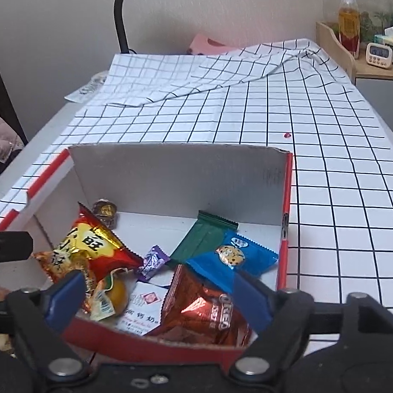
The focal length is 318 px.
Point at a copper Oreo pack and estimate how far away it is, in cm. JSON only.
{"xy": [200, 311], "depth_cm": 25.1}
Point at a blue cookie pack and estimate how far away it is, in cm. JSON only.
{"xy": [231, 257], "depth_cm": 30.0}
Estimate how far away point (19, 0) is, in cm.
95.3
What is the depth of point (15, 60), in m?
1.130
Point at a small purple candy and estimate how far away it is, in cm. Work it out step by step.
Pixel: (151, 261)
Edges: (137, 277), (163, 251)
Size in the image = sqrt((163 - 137)^2 + (277 - 251)^2) = 37 px
Physical size: about 4.1 cm
Depth = focal length * physical size / size in the image = 318 * 4.1 / 37 = 35.2 cm
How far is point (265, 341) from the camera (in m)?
0.065
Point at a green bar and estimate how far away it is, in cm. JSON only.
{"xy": [200, 237], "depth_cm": 36.8}
